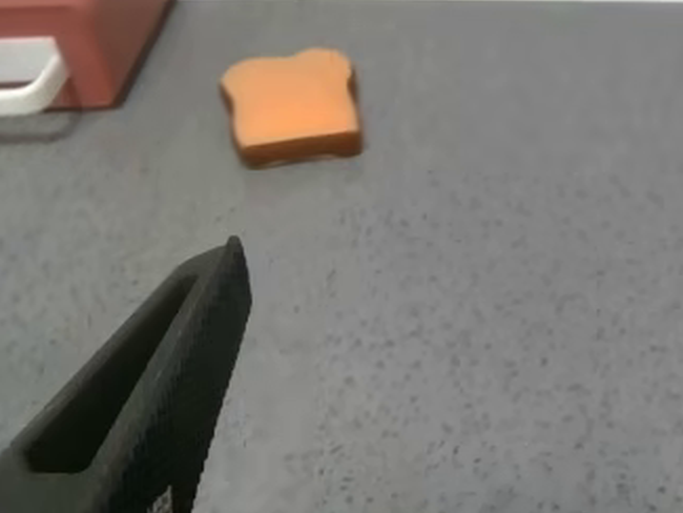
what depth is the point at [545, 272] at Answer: 36.9 centimetres.
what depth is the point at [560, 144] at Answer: 46.1 centimetres.
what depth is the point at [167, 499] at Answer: 9.1 centimetres.
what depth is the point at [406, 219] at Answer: 41.6 centimetres.
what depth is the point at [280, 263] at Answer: 39.8 centimetres.
